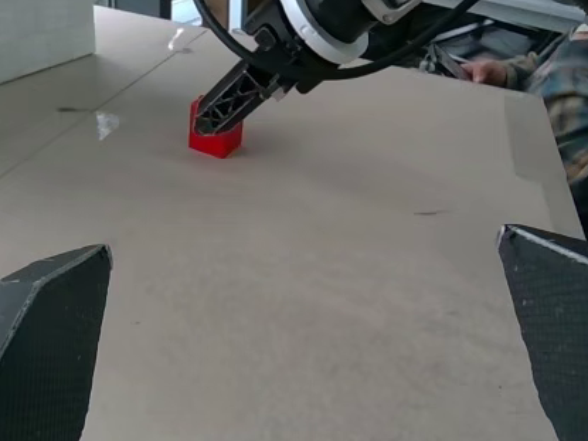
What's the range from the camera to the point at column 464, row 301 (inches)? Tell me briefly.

The distance between the lens and the point at column 464, row 301 is 12.4 in.

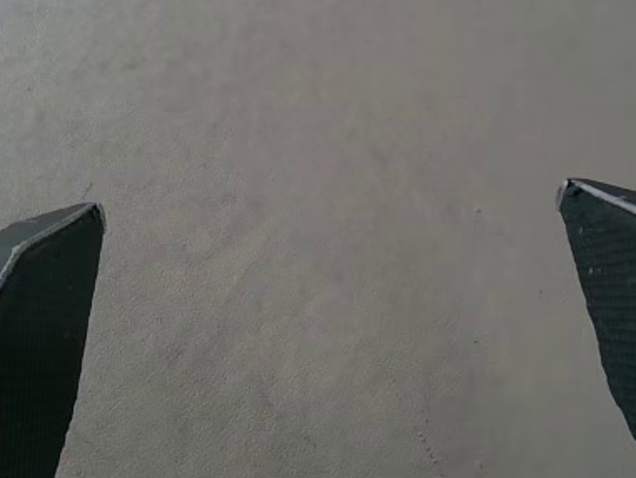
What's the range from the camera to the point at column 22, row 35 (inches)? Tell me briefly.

The distance between the lens and the point at column 22, row 35 is 6.3 in.

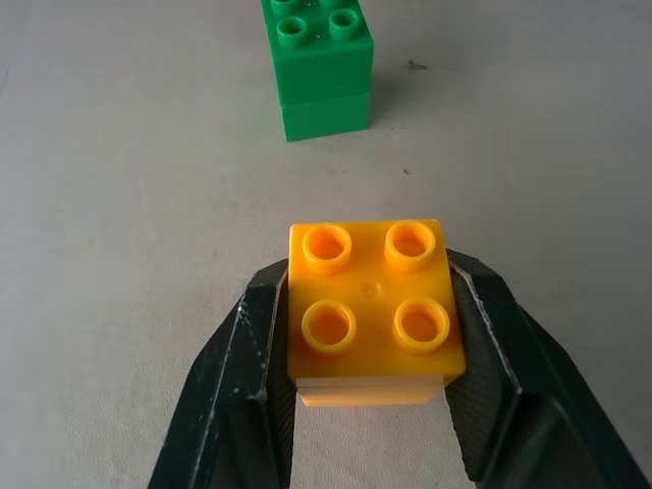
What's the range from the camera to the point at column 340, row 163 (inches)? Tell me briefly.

The distance between the lens and the point at column 340, row 163 is 5.9 in.

